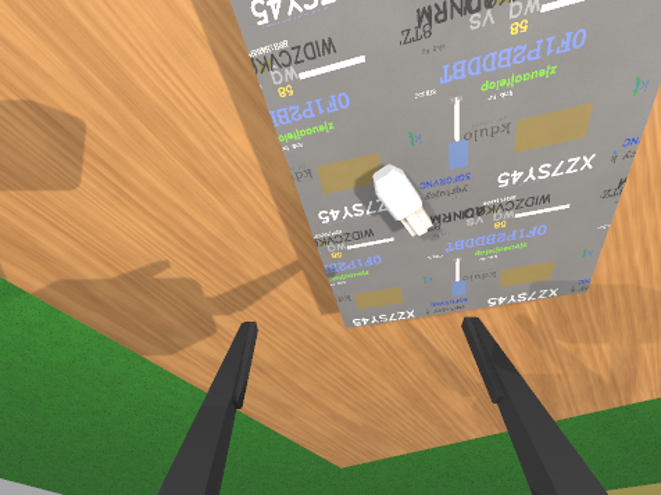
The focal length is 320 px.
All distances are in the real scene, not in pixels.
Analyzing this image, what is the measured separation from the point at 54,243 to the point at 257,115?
169 mm

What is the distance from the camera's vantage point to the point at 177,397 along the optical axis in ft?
6.508

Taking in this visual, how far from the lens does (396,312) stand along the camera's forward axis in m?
0.221

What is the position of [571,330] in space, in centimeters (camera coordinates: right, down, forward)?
(20.3, 7.0, 26.9)

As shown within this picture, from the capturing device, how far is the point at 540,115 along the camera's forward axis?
0.457ft

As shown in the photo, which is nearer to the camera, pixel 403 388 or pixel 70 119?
pixel 70 119

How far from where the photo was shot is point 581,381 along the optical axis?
320 mm

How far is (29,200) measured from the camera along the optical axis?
0.639ft

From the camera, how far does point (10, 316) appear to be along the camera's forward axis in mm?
1513

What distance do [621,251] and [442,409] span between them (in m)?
0.240

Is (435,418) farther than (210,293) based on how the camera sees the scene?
Yes

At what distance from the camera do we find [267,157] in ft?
0.579

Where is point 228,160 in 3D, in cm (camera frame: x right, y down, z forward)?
(-5.6, -4.8, 17.8)

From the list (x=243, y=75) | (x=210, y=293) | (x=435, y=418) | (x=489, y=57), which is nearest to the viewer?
(x=489, y=57)

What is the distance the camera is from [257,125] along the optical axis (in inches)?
6.53

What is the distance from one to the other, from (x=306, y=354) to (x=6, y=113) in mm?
254

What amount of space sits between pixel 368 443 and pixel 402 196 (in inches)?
15.31
